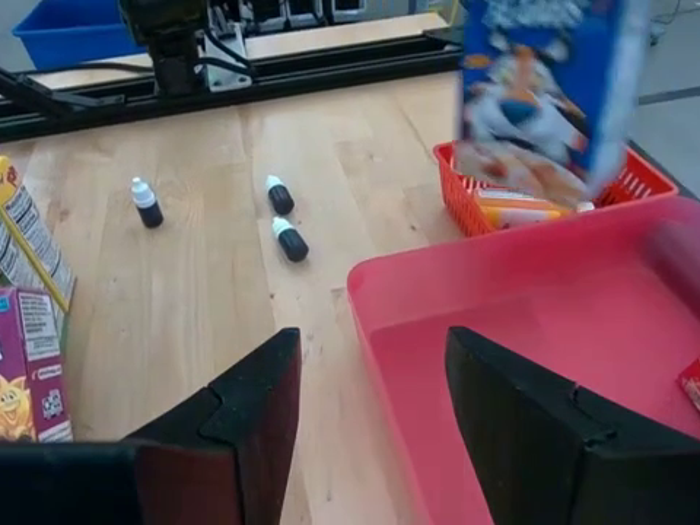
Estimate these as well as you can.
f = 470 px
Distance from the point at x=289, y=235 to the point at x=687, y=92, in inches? ~96.7 inches.
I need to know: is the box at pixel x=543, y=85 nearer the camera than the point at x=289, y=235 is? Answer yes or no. Yes.
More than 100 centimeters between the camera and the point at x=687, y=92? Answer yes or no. Yes.
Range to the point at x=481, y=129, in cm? ~25.0 centimeters.
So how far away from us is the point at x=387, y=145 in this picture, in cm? ~50.3 centimeters.
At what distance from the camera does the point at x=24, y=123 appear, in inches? ~20.4 inches.
